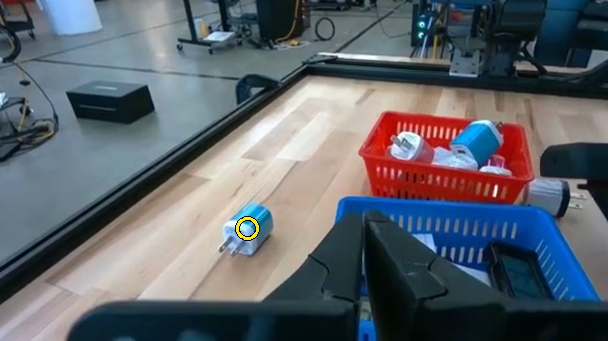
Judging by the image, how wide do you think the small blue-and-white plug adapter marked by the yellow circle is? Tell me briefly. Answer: Around 0.047 m across.
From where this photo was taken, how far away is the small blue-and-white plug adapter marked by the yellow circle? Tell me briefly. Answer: Roughly 0.300 m from the viewpoint.
